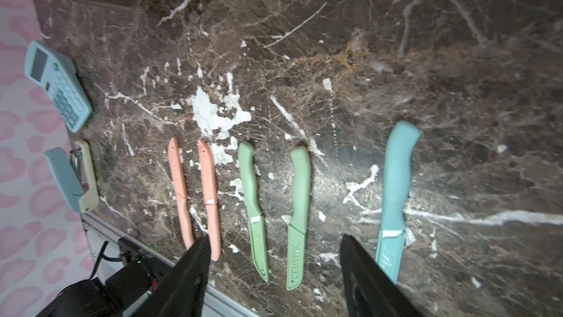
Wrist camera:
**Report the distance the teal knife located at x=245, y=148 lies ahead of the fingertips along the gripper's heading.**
Roughly 0.138 metres ahead of the tips.

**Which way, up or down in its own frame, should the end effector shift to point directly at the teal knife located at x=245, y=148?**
Shift down.

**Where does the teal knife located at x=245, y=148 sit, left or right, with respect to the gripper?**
Left, no doubt.

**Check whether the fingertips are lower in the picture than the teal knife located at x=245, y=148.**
Yes.

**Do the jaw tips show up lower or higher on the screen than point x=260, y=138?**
The jaw tips are lower in the 2D image.

